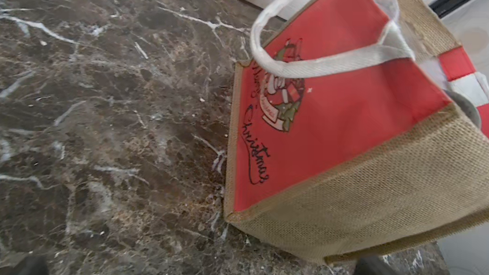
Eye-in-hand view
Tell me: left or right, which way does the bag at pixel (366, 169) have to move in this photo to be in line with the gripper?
left
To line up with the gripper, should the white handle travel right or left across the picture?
left
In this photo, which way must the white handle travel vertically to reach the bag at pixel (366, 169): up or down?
down
